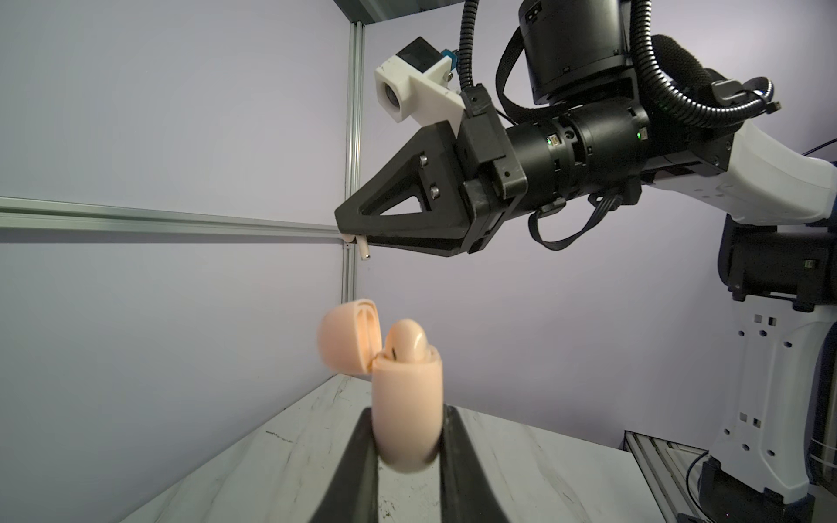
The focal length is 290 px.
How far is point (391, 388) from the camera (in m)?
0.080
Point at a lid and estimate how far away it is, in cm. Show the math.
Location: (350, 325)
Endpoints: (317, 339), (381, 335)
Apparent size = sqrt((381 - 317)**2 + (339 - 335)**2) = 64 px
True size ~ 1.9 cm
Distance from the camera = focal length * true size / apparent size = 290 * 1.9 / 64 = 8.6 cm
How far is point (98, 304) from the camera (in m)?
0.382
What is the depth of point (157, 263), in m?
0.439
